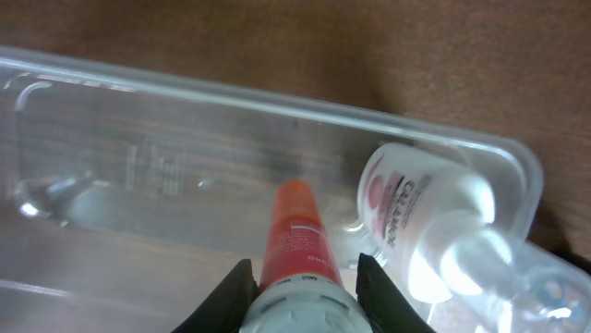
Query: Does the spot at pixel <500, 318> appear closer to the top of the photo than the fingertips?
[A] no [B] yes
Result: [A]
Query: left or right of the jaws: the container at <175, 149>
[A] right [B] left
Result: [B]
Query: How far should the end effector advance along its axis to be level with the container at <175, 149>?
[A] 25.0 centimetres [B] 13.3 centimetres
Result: [B]
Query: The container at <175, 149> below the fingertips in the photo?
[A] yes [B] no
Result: [B]
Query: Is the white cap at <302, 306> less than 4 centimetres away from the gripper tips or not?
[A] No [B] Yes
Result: [B]
